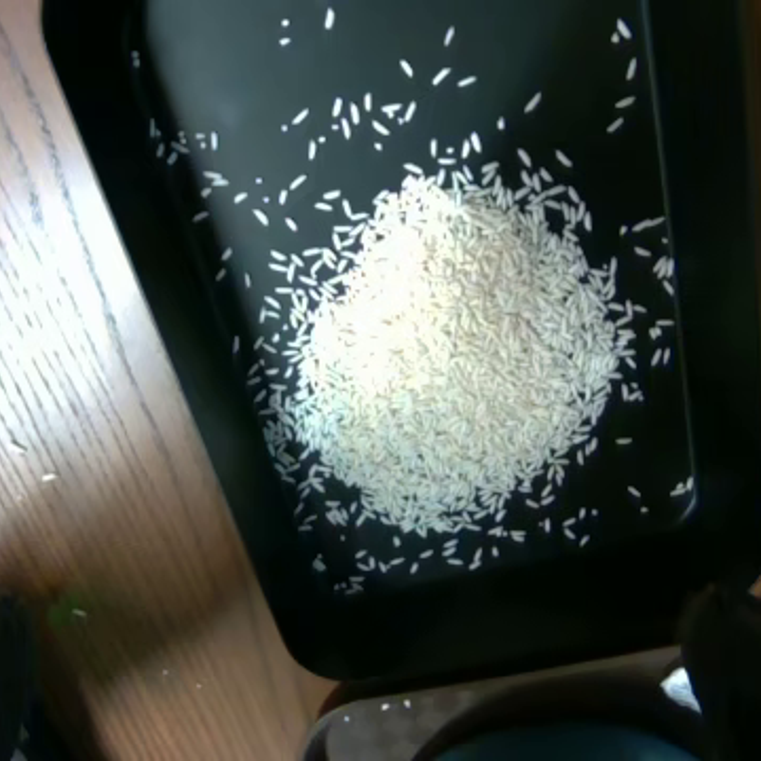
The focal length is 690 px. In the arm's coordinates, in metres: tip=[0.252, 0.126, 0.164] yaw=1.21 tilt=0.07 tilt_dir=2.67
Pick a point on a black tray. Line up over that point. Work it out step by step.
Black tray: at (563, 601)
Going straight down, the gripper lands at: (348, 299)
Error right in the image ≈ 0.095 m
Error up in the image ≈ -0.132 m
Image right, in the arm's axes = (cos(yaw), sin(yaw)) = (cos(1.21), sin(1.21)) = (0.353, 0.936)
Image up, in the arm's axes = (-sin(yaw), cos(yaw)) = (-0.936, 0.353)
Move = error right × image right + error up × image up = 0.095 × (0.353, 0.936) + (-0.132) × (-0.936, 0.353) = (0.157, 0.042) m
New position = tip + move = (0.252, 0.126) + (0.157, 0.042) = (0.409, 0.168) m
Length of the move = √(0.157² + 0.042²) = 0.163 m
Lined up already (within 0.02 m)? 0.163 ≥ 0.02, so no
